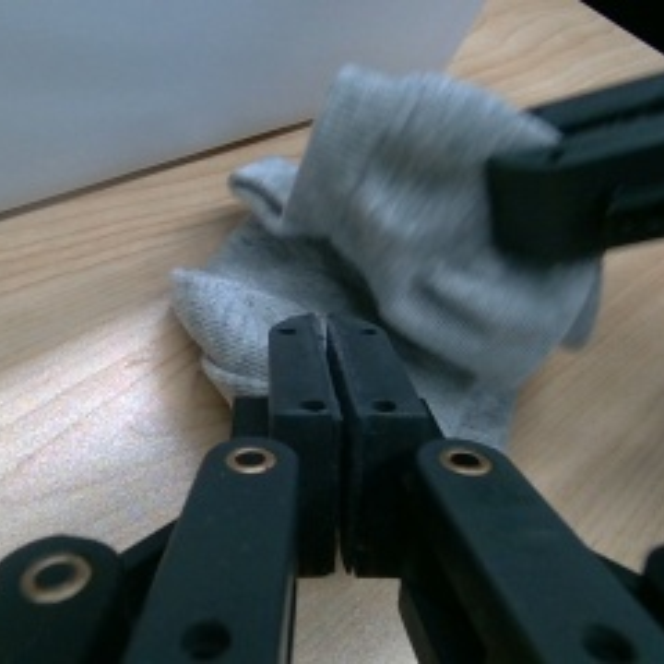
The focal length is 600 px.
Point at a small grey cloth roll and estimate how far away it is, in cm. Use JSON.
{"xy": [363, 239], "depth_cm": 13.0}
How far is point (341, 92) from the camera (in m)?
0.12
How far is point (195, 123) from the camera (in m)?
0.17
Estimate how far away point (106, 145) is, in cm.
15.8
